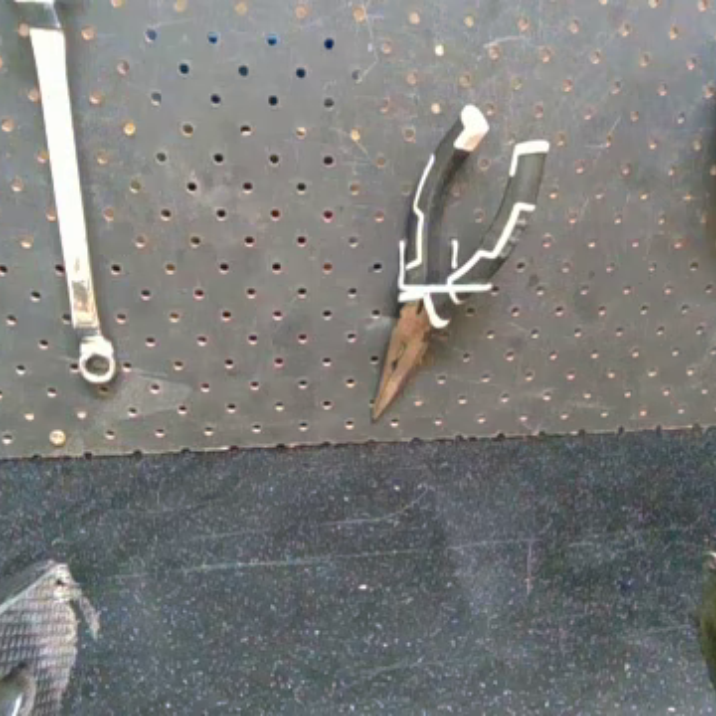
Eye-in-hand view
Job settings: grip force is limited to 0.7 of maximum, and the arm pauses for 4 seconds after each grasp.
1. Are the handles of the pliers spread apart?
Yes, there is a clear gap between the two handles.
2. Operator check: the pliers at (444, 259) left or right of TCP? Reply in plain English.
I'd say right.
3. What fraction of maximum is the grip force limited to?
0.7 of maximum
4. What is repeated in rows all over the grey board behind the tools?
Holes
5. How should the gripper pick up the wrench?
Grip it across the middle of its long, flat shaft and lift it steadily away from the board.
6. How far must you still advance to be level with the pliers at (444, 259)? Reply in plain English.
25.8 cm from the fingertips.
